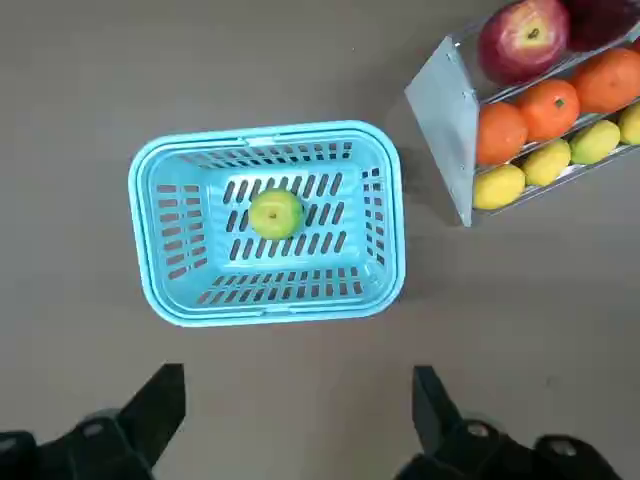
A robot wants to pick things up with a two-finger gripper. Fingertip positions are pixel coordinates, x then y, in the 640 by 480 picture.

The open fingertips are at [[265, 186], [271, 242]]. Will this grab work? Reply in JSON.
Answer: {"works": true}

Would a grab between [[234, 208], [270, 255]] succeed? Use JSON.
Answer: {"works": false, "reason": "slips"}

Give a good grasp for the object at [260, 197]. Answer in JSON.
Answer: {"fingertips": [[265, 186], [288, 241]]}

